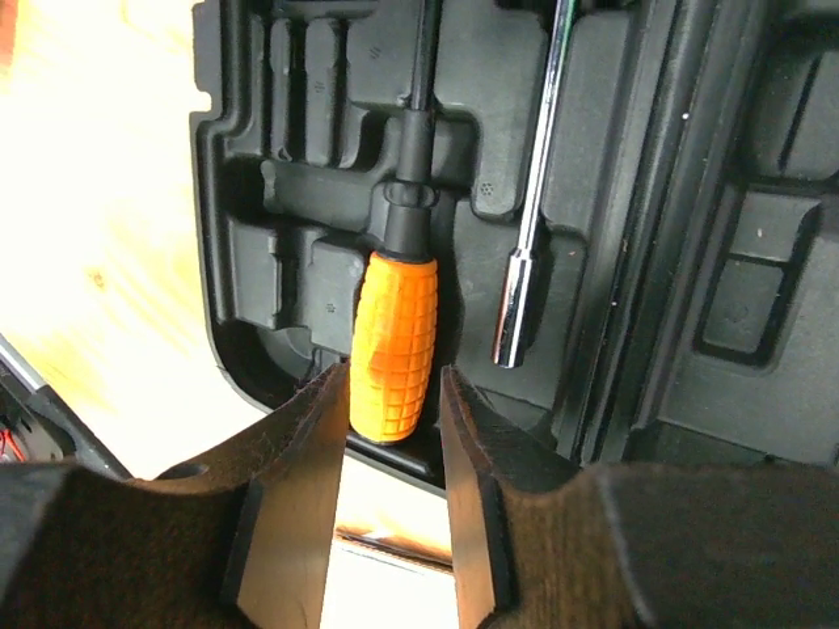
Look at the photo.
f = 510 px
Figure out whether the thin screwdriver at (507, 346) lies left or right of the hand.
Right
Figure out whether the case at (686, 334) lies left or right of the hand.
Right
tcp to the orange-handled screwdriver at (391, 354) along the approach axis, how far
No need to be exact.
1 cm
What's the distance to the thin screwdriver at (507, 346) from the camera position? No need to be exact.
15 cm
